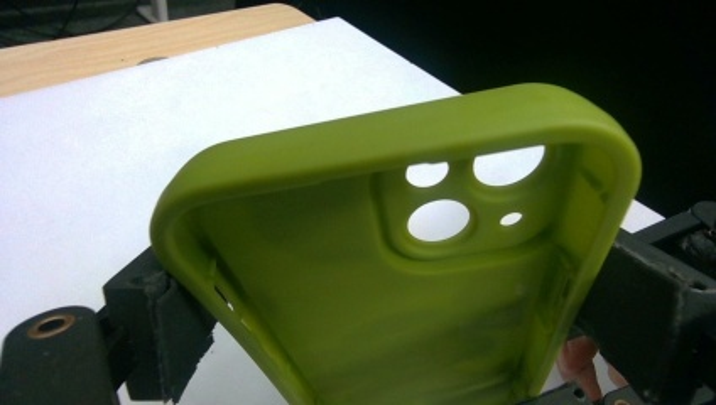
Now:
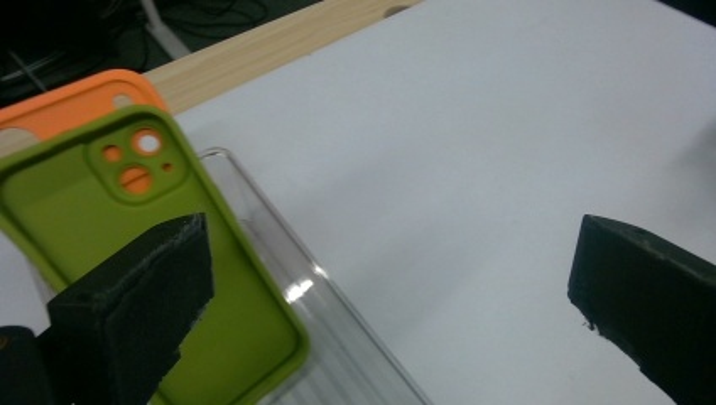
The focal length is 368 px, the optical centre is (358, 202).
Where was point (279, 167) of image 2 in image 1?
out of view
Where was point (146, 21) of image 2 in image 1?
out of view
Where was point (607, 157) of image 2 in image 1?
hidden
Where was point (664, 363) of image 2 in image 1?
on the gripper
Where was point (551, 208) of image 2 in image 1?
hidden
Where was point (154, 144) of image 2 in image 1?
moved
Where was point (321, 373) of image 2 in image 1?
out of view
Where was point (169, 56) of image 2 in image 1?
out of view
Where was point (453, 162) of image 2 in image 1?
hidden
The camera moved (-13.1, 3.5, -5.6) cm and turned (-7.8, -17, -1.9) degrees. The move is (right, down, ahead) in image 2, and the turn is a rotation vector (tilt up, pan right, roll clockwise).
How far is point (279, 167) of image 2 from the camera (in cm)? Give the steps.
Same point in image 1: out of view, so can't triangulate
Depth by eye: about 28.2 cm
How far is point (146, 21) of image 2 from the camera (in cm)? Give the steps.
Same point in image 1: out of view, so can't triangulate
Depth by eye: about 143.0 cm
